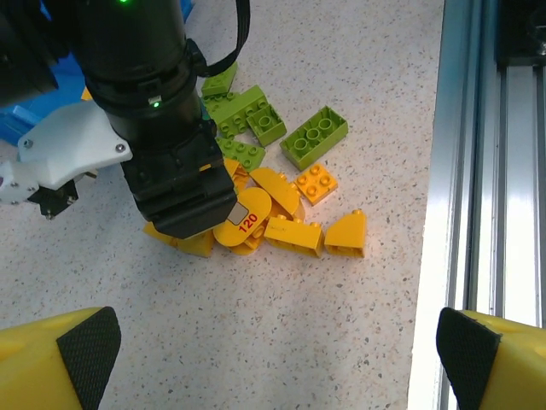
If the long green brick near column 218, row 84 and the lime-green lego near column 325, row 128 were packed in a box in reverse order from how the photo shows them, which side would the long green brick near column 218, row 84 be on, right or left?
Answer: right
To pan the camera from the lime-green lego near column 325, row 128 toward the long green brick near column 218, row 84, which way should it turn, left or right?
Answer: left
